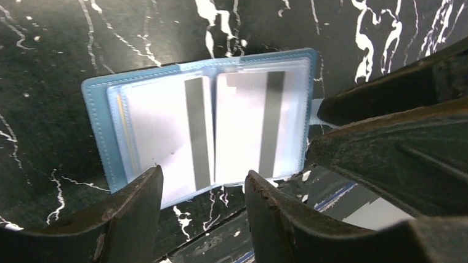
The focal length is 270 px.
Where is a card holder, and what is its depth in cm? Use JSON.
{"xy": [155, 126], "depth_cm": 16.8}
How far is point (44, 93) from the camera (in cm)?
14.1
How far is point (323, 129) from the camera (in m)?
0.251
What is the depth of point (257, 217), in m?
0.111
